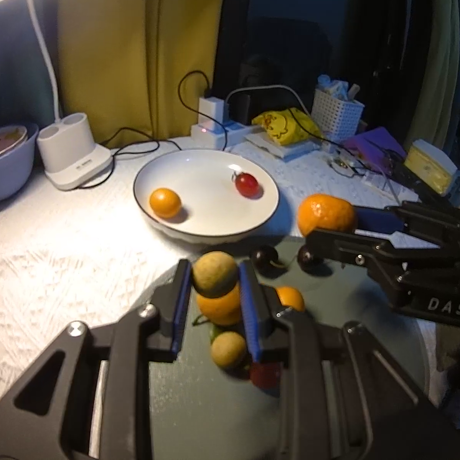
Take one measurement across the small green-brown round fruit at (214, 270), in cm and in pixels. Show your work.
Physical size ~ 2.4 cm
Edge pixels: (213, 251), (217, 297)
Apparent size = sqrt((217 - 213)**2 + (297 - 251)**2) = 46 px
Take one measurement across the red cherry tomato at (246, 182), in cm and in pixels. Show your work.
Physical size ~ 3.4 cm
Edge pixels: (243, 172), (251, 197)
Apparent size = sqrt((251 - 243)**2 + (197 - 172)**2) = 26 px
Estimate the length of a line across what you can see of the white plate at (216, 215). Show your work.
Physical size ~ 17.1 cm
Edge pixels: (133, 190), (278, 203)
Apparent size = sqrt((278 - 133)**2 + (203 - 190)**2) = 146 px
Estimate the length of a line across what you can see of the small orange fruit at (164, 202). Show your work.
Physical size ~ 3.6 cm
Edge pixels: (153, 191), (176, 214)
Apparent size = sqrt((176 - 153)**2 + (214 - 191)**2) = 33 px
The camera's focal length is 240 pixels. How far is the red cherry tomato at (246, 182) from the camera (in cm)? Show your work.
Distance = focal length * physical size / apparent size = 240 * 3.4 / 26 = 31.4 cm
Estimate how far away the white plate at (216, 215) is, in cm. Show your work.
Distance = focal length * physical size / apparent size = 240 * 17.1 / 146 = 28.1 cm
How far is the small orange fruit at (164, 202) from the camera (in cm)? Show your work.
Distance = focal length * physical size / apparent size = 240 * 3.6 / 33 = 26.2 cm
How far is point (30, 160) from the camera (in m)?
0.267
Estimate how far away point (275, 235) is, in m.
0.265
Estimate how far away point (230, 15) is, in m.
0.360
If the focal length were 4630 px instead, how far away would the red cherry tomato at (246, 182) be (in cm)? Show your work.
Distance = focal length * physical size / apparent size = 4630 * 3.4 / 26 = 605.5 cm
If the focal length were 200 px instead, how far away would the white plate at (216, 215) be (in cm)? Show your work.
Distance = focal length * physical size / apparent size = 200 * 17.1 / 146 = 23.4 cm
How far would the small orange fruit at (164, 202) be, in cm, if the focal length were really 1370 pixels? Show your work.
Distance = focal length * physical size / apparent size = 1370 * 3.6 / 33 = 149.5 cm
